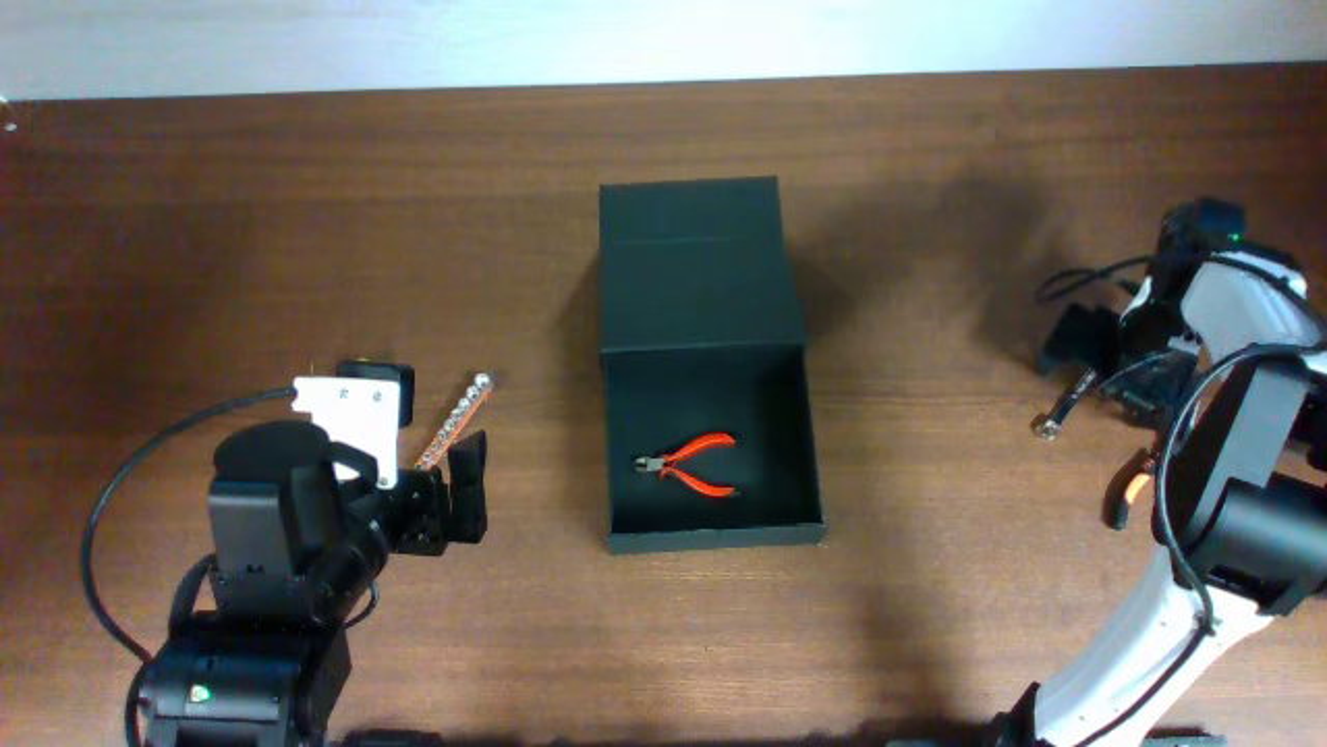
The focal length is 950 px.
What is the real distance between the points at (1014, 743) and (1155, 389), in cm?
35.5
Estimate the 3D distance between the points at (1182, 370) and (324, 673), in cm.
76.7
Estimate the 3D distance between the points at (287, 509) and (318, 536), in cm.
3.3
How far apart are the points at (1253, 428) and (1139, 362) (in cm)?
31.9
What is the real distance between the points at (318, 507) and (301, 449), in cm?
3.2
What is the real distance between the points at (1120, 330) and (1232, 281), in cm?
19.1
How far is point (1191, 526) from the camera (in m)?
0.529
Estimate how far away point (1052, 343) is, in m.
0.902
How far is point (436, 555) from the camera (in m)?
0.619
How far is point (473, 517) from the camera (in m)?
0.627
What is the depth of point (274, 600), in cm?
49.0
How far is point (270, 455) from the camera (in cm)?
48.7
